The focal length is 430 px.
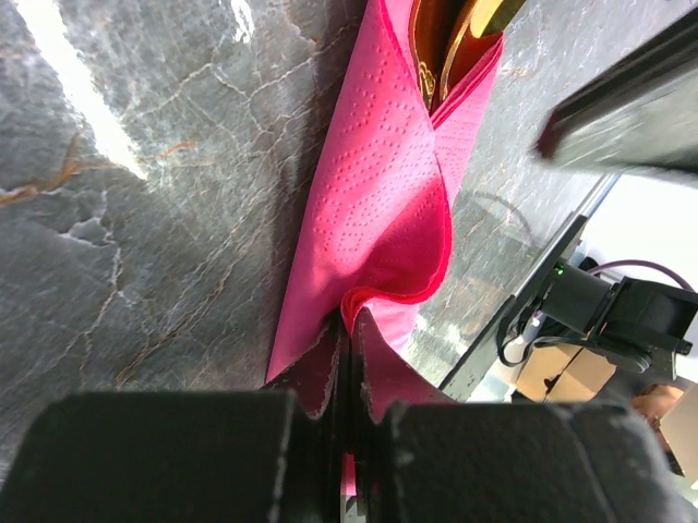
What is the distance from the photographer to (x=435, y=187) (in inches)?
4.93

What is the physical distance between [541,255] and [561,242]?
6.1cm

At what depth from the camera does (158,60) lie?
0.222ft

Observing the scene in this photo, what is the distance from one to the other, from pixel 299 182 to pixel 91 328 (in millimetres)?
55

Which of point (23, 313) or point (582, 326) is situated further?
point (582, 326)

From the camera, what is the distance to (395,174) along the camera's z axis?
0.113m

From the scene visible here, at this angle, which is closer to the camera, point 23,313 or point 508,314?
point 23,313

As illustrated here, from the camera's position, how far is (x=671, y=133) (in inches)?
4.20

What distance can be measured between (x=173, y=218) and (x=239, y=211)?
0.016 m

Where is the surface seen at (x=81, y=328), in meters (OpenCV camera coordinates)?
(-0.051, 0.012, 0.079)

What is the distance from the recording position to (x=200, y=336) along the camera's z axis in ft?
0.345

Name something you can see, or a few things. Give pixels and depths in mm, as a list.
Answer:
- napkin (376,196): 114 mm

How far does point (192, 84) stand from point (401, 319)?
0.103 meters

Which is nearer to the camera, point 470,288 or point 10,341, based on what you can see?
point 10,341

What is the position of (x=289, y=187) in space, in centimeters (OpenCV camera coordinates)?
(-1.6, -1.8, 10.5)

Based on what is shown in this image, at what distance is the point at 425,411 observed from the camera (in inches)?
1.32

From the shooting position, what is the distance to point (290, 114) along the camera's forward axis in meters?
0.094

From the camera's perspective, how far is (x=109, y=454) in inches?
1.24
